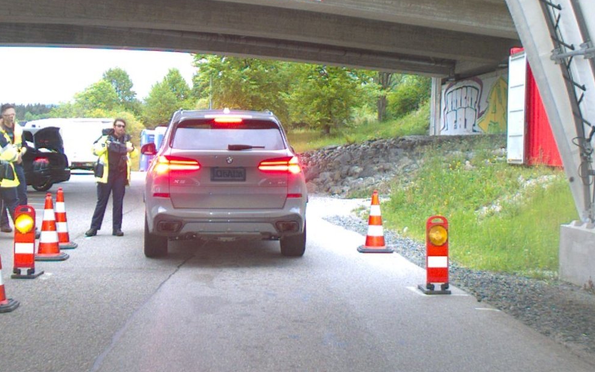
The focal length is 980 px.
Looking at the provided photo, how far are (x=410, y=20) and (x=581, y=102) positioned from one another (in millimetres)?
17297

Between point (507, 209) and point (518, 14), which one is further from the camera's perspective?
point (507, 209)

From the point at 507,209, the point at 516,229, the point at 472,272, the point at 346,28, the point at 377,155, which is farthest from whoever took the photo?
the point at 377,155

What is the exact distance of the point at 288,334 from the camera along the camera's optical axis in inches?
295

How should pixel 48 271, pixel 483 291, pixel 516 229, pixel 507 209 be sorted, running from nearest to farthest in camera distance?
pixel 483 291, pixel 48 271, pixel 516 229, pixel 507 209

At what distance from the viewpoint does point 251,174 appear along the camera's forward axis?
1125 centimetres

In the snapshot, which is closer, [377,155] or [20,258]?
[20,258]

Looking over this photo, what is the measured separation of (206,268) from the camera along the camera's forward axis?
11.1 metres

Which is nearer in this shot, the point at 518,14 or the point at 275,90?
the point at 518,14

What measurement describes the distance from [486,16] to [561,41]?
1840cm

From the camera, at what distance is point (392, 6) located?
26827mm

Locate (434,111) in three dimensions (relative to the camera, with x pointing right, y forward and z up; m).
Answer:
(6.17, 44.16, 3.18)

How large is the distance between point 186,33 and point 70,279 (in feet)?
80.9

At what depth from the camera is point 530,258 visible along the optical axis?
12606 millimetres

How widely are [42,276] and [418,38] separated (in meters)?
25.5

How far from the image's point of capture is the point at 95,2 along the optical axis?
27.3m

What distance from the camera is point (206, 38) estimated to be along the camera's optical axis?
34.6 metres

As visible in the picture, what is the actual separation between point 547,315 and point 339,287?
213 cm

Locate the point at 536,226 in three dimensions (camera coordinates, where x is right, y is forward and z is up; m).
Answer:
(3.41, 14.11, -0.54)

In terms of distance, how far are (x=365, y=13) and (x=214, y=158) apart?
642 inches

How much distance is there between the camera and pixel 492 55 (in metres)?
36.4

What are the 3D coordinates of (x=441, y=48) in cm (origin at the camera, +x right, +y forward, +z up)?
(514, 3483, 467)

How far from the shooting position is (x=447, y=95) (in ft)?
140
